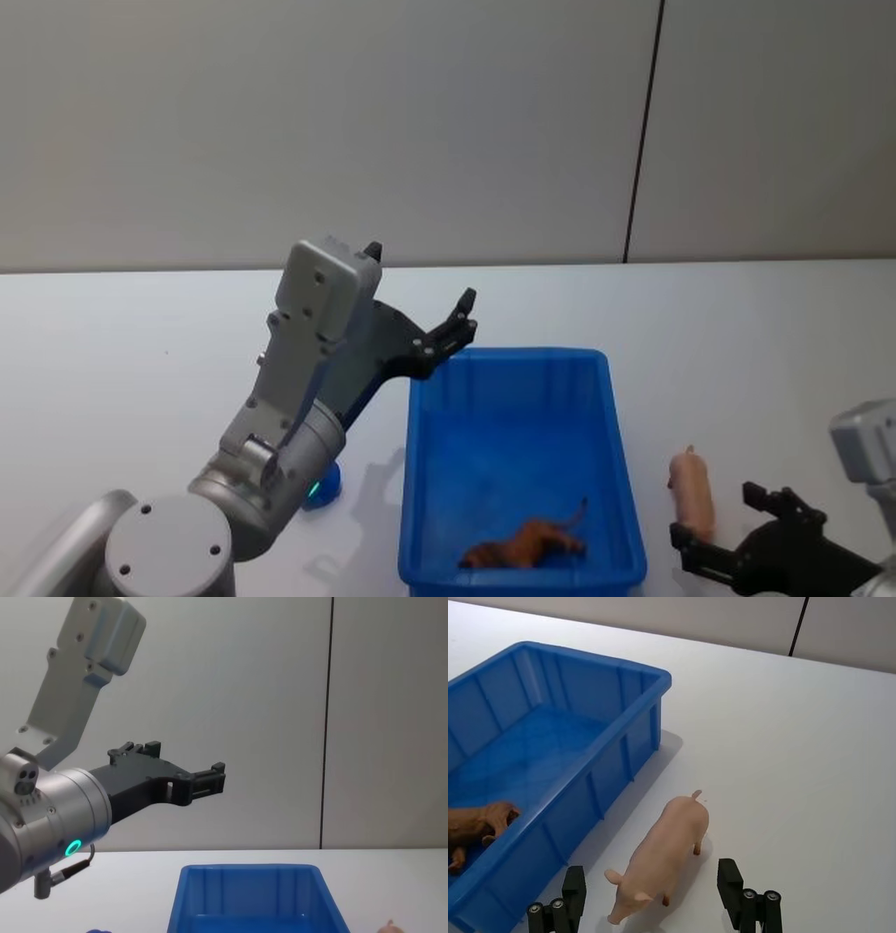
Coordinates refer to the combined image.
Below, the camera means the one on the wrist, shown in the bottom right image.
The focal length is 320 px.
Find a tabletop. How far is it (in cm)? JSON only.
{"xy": [806, 760], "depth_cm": 29.5}
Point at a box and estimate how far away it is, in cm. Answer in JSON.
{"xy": [586, 657], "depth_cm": 30.0}
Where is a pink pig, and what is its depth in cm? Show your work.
Pixel: (660, 852)
Edges: (608, 919), (707, 810)
Apparent span = sqrt((707 - 608)^2 + (919 - 810)^2) = 147 px
Real span ≈ 8.9 cm
Depth = focal length * real span / apparent span = 320 * 8.9 / 147 = 19.4 cm
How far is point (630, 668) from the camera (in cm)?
28.1
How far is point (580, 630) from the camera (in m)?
0.51
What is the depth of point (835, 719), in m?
0.33
